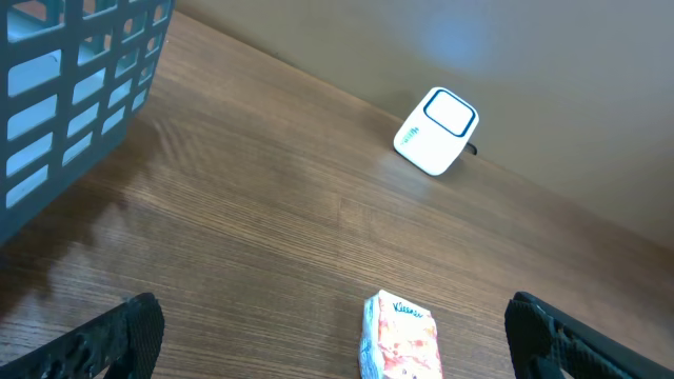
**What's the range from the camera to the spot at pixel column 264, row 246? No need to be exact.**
approximately 279 mm

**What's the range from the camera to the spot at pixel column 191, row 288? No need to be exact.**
approximately 226 mm

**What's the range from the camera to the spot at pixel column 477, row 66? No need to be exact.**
approximately 561 mm

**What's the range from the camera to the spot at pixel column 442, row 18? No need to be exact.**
approximately 516 mm

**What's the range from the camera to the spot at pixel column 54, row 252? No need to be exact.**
approximately 203 mm

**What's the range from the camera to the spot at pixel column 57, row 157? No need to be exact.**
approximately 180 mm

